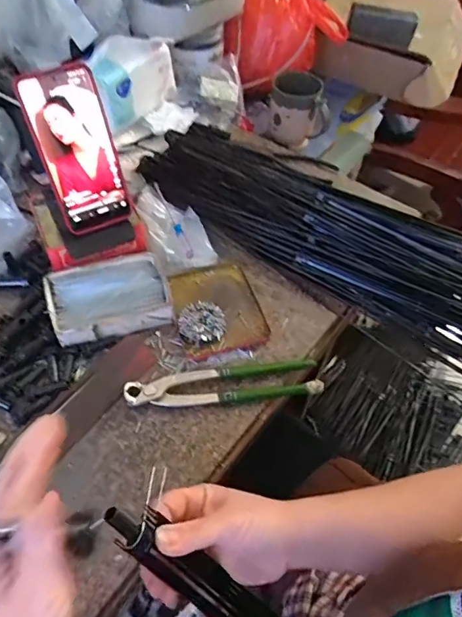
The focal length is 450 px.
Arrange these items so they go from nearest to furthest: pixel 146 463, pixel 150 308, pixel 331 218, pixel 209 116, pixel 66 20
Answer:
pixel 146 463 → pixel 150 308 → pixel 331 218 → pixel 66 20 → pixel 209 116

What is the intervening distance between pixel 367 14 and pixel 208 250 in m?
0.65

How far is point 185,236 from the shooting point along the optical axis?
0.57m

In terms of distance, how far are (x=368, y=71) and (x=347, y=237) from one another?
541 mm

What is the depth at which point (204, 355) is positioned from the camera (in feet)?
1.65

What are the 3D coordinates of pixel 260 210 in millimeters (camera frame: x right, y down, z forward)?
(39, -130, 606)

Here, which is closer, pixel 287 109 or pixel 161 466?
pixel 161 466

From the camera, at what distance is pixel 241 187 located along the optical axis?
0.62 metres

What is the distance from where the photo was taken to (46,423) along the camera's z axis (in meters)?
0.28

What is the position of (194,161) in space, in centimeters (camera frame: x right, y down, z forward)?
(-5.1, -20.5, 63.5)

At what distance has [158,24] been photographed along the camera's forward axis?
28.71 inches

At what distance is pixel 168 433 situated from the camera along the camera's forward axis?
0.45 metres

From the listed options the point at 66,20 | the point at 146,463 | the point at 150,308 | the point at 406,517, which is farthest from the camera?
the point at 66,20

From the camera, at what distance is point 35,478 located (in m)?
0.25

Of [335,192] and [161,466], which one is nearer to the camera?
[161,466]

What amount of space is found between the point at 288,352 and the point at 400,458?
75.4cm

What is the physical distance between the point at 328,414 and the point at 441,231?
2.551 ft

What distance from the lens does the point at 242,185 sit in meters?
0.62

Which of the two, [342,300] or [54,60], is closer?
[342,300]

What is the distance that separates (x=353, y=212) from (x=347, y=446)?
2.252 ft

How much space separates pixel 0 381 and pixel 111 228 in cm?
20.8

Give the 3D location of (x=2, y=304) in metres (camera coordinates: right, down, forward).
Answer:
(-0.269, -0.004, 0.527)

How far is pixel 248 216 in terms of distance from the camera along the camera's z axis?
60.3cm
